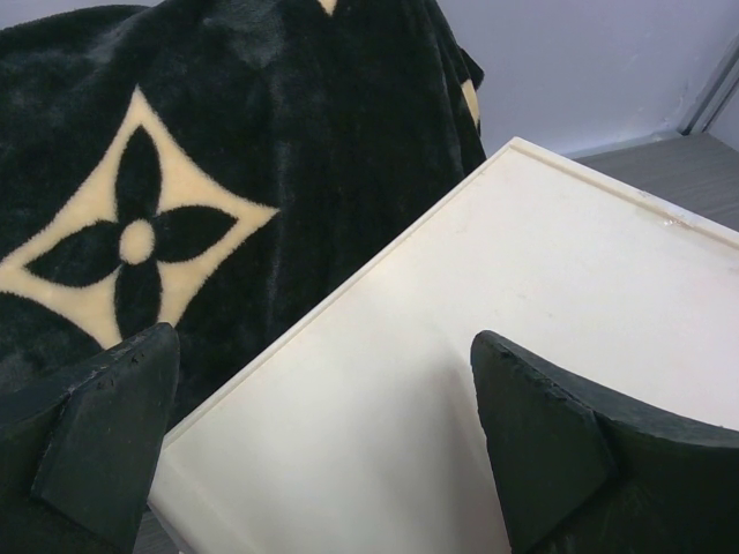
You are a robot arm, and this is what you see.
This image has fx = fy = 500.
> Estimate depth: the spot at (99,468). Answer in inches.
3.7 inches
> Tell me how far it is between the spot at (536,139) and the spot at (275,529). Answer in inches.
25.8 inches
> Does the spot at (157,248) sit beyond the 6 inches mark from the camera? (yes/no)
yes
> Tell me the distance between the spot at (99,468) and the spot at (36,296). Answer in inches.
7.3 inches
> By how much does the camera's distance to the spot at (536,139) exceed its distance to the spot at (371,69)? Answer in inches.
14.3 inches
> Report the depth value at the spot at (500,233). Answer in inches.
8.1 inches
